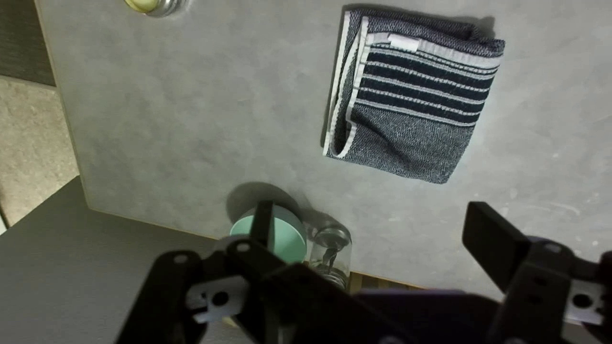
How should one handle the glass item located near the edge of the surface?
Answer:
Gently, to avoid breakage
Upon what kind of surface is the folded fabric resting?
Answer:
A flat grey surface
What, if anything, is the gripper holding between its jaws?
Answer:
The gripper does not appear to be holding anything between its jaws.
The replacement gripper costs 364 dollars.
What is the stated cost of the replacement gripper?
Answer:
364 dollars
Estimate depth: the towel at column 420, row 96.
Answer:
around 50.2 cm
